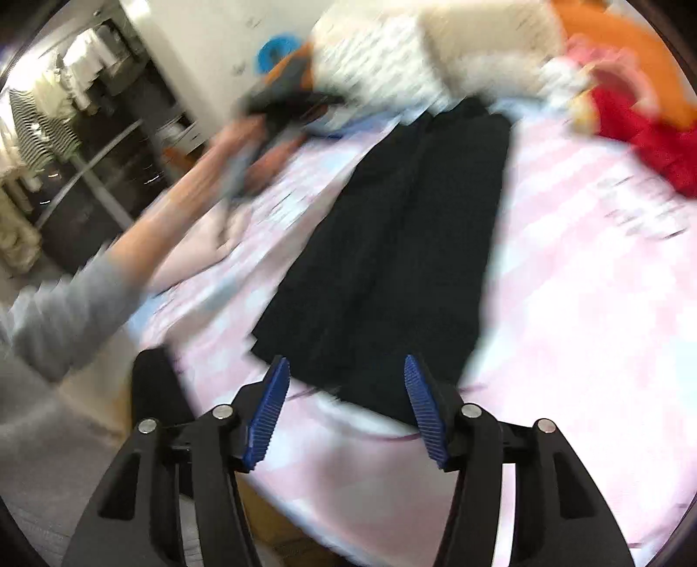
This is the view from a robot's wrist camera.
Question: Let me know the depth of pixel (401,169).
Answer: It's 0.350 metres away.

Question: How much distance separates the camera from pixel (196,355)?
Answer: The depth is 0.344 metres.

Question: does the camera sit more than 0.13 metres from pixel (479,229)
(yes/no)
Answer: Yes

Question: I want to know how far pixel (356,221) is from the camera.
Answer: That's 0.323 metres.

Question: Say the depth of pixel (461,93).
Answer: It's about 0.562 metres away.

